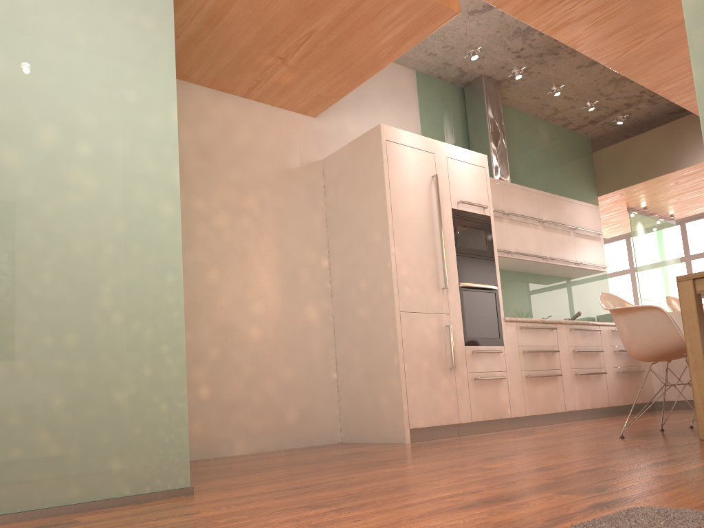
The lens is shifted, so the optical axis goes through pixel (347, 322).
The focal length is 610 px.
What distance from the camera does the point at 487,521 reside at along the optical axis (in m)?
1.41

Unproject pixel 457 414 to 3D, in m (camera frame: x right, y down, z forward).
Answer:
(0.80, 0.67, 4.42)

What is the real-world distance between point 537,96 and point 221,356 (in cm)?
458

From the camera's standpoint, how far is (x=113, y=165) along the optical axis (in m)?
2.26

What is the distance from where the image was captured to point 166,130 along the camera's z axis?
7.91 ft

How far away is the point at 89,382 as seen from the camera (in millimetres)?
2096

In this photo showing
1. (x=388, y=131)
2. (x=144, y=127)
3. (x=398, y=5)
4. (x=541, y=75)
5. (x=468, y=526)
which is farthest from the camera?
(x=541, y=75)

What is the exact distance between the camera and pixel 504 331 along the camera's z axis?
4898 millimetres

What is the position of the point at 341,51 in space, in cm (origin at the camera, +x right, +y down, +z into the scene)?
(-4, -181, 404)

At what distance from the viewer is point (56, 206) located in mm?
2116

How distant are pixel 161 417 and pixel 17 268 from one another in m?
0.70

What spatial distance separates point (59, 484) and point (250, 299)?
2462 mm

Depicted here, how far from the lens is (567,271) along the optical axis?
649 cm

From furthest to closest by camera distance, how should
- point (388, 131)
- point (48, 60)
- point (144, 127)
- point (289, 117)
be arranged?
point (289, 117), point (388, 131), point (144, 127), point (48, 60)

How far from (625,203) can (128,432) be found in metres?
7.51

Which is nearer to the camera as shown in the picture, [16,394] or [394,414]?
[16,394]

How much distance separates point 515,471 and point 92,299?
65.4 inches

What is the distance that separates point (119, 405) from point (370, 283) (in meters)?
2.54

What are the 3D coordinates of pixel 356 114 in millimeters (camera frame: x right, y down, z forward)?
(78, -1802, 5246)

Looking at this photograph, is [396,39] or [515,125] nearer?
[396,39]

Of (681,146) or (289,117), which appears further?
(681,146)

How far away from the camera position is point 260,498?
6.65ft

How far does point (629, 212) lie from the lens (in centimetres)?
807
